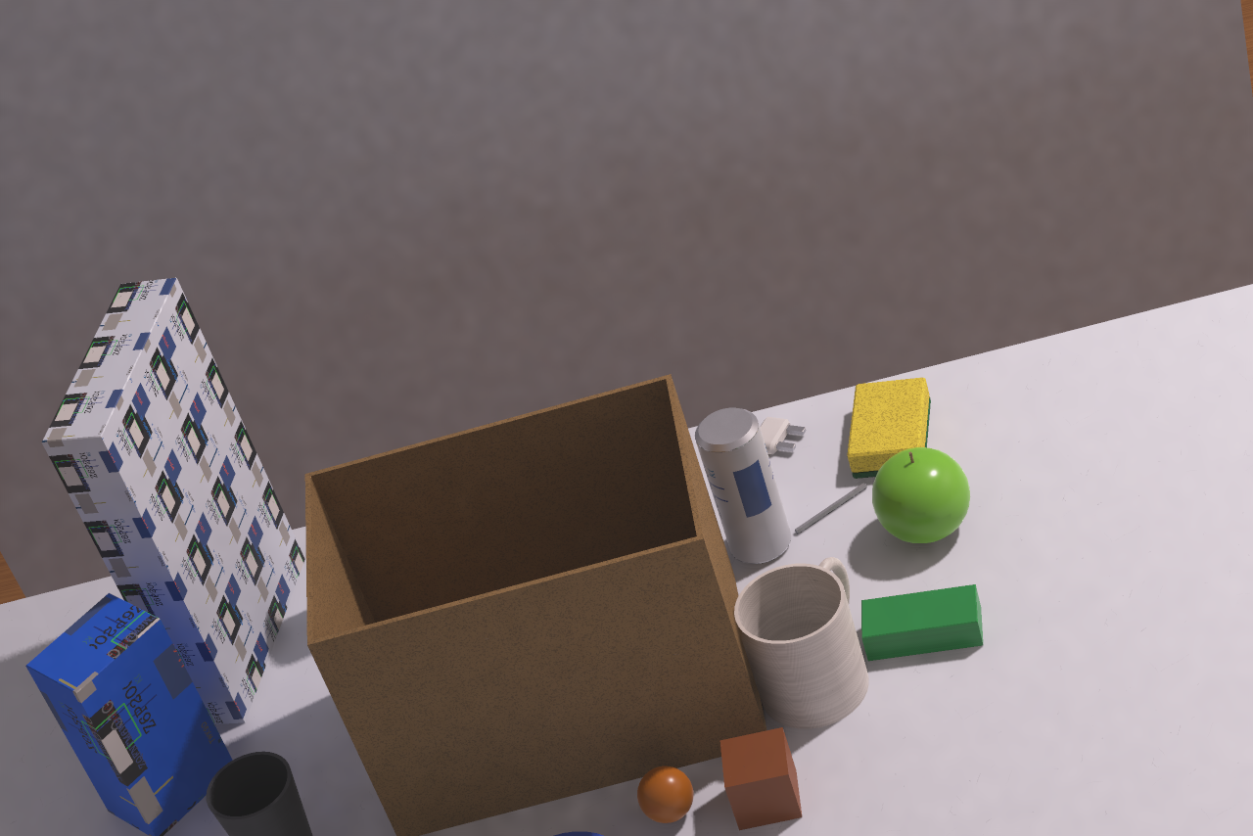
Q1. Quick check: how far is the spot at pixel (836, 125) from the mug at (812, 663) (metres)? Answer in JSON.
A1. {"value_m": 0.72}

Q2. In three-dimensional space, how far apart are the spot at pixel (793, 625) and the spot at pixel (772, 712) (metres)? Answer in JSON.
A2. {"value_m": 0.08}

Q3. Let me know the depth of the spot at pixel (663, 747). (in metres) Answer in JSON.
A3. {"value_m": 2.00}

Q4. Give the depth of the mug at (812, 663) relative to the camera. (in metres) Answer in JSON.
A4. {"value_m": 1.97}

Q5. Tell me the distance between the ball at (665, 794) and the box at (921, 623). (in metres) Answer in JSON.
A5. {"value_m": 0.25}

